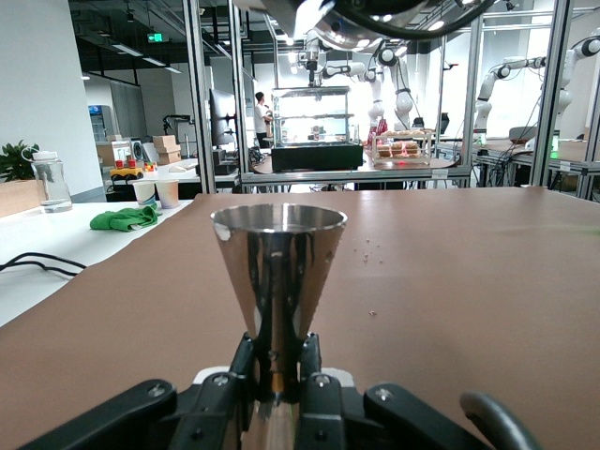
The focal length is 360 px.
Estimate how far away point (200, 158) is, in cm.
126.8
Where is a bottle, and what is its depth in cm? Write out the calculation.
Pixel: (52, 189)
Edges: (37, 184), (63, 178)
Apparent size = √((63 - 37)² + (184 - 178)²) = 27 px
Actual size ≈ 8.3 cm
Depth = focal length · actual size / apparent size = 360 · 8.3 / 27 = 110.7 cm
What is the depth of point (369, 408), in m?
0.108
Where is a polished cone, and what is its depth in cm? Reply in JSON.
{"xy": [277, 247], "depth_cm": 10.9}
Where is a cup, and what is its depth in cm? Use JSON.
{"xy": [167, 187], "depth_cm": 117.5}
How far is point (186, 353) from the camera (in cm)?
39.1
